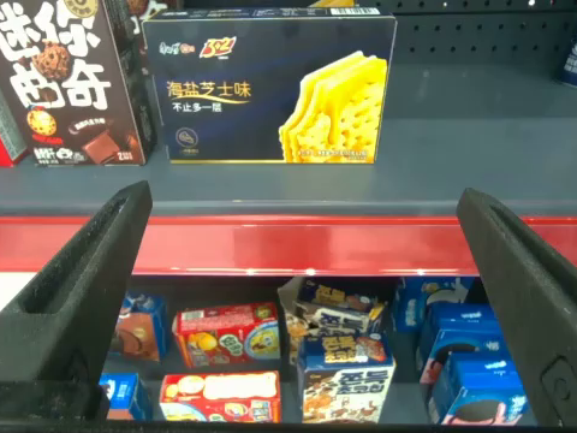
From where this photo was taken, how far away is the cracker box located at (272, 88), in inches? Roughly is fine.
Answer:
11
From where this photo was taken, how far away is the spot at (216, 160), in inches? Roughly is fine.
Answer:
12
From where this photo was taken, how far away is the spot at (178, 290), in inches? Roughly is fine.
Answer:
24
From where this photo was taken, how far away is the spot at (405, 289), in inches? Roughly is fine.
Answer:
22
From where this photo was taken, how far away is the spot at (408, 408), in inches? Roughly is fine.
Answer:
21
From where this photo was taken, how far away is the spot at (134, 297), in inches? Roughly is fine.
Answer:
23
